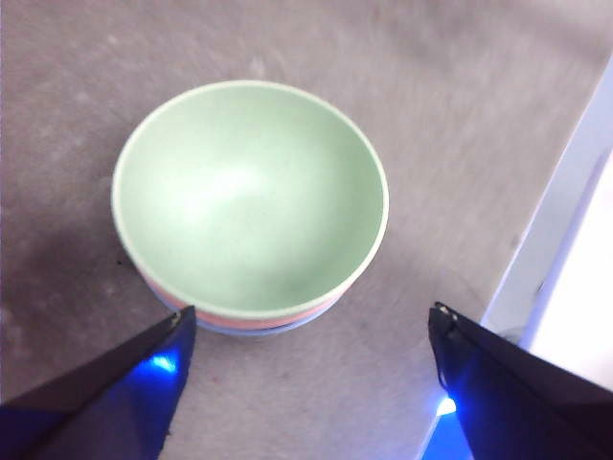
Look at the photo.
**What is the Euclidean distance between the green bowl @ (251, 196) and the surface at (418, 46)? I need it in cm.**
29.2 cm

**What depth does the camera see the green bowl @ (251, 196) at? I need it in cm.**
34.9 cm

**What is the distance between the surface at (306, 232) and the surface at (218, 372), measured point to point? I need it in cm.**
11.9 cm

**Along the viewing direction, how far away is the surface at (403, 289)? I need it in cm.**
35.9 cm

**What distance separates the surface at (309, 390) from the surface at (124, 80)? I need it in cm.**
32.6 cm

**Quick sanity check: the surface at (124, 80) more than 30 cm out from the camera? Write 1 for yes and 0 for no.**
1

**Looking at this photo, what's the depth of the surface at (309, 390)? I need it in cm.**
30.2 cm

